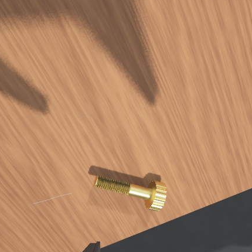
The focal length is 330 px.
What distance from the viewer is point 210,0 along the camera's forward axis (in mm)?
172

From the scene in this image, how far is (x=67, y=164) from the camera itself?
216mm

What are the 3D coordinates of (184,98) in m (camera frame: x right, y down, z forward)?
(0.035, -0.016, 0.199)

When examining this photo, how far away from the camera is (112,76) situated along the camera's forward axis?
0.620 feet

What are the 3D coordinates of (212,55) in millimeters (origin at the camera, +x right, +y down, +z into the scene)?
(49, -40, 187)

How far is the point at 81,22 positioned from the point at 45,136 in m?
0.072

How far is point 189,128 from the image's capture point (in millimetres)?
209

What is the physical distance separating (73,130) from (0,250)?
0.115m

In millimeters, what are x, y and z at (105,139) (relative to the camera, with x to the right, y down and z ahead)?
(-13, 9, 209)

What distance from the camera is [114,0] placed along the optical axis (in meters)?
0.169

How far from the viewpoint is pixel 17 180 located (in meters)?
0.219

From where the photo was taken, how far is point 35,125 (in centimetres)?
20.1

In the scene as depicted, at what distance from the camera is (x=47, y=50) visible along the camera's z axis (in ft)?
0.590

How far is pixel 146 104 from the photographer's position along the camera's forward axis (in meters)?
0.199
